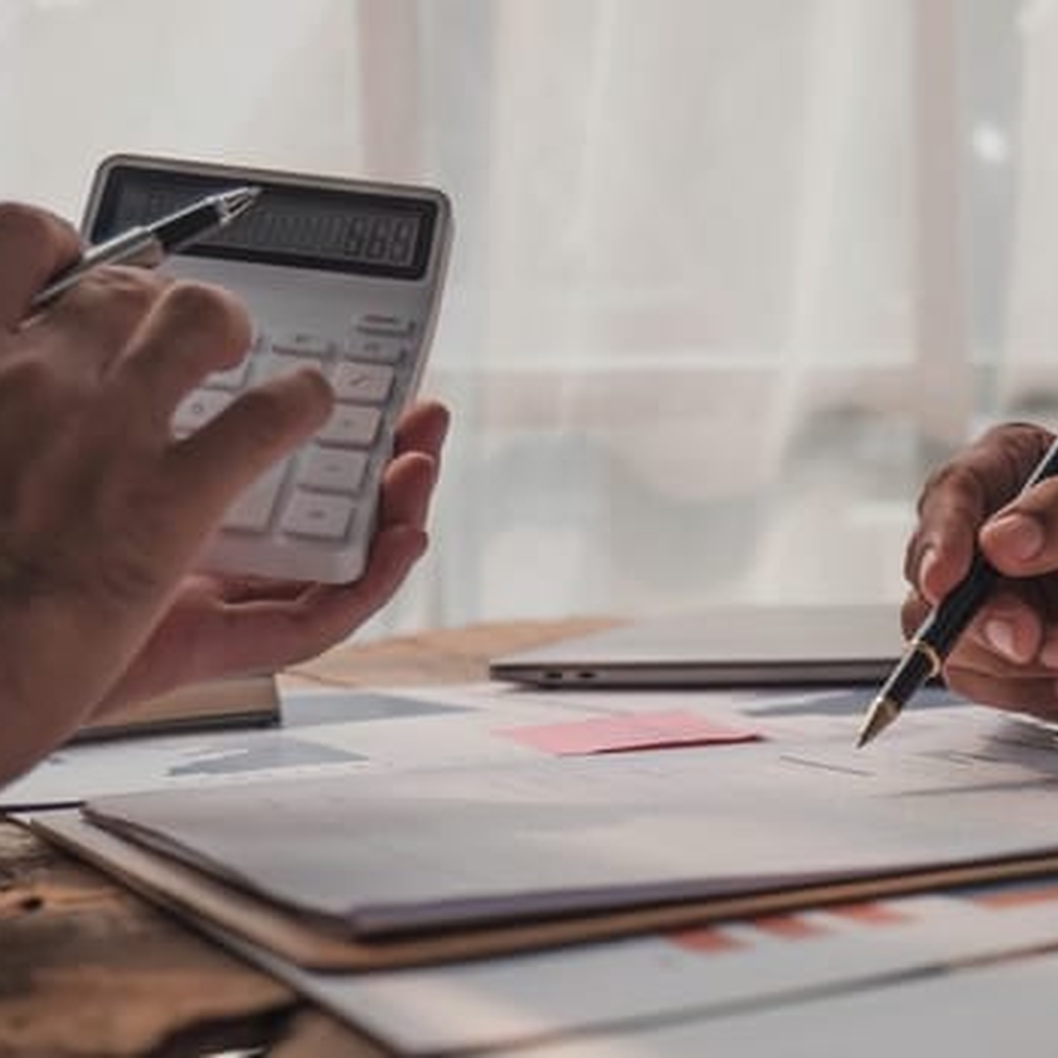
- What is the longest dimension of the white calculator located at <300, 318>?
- About 0.126m.
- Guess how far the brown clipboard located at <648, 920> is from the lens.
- Looks like 0.575m.
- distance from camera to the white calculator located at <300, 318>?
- Estimated at 0.865m.
